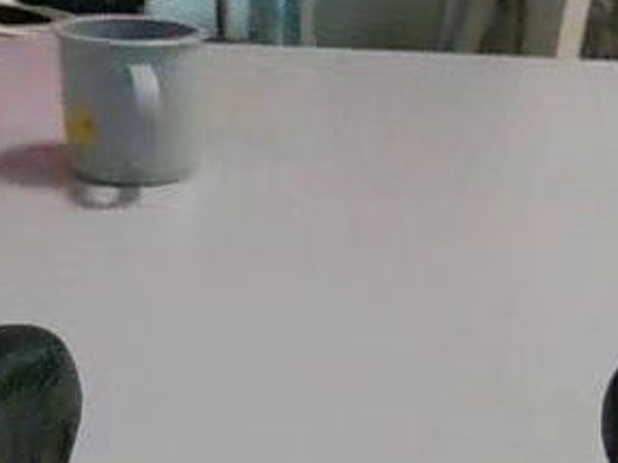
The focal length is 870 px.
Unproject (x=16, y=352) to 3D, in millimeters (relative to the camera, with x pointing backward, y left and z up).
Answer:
(-85, 29, -12)

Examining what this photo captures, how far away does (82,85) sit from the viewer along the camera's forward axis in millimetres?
460

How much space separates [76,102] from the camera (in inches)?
18.41

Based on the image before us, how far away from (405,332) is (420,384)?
38 millimetres

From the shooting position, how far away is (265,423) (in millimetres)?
277

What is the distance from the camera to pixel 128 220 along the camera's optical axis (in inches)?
16.94

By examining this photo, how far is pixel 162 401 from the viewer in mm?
284

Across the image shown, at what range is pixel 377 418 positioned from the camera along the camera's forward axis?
0.284m

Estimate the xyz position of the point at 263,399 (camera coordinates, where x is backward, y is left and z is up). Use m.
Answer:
(-0.290, 0.015, -0.057)

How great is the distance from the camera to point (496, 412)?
0.291 metres

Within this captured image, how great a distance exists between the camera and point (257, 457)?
0.260 metres

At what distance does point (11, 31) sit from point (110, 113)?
0.540 m

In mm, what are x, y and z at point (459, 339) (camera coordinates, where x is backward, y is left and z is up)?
(-339, -60, -43)

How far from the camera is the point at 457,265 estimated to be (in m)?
0.406
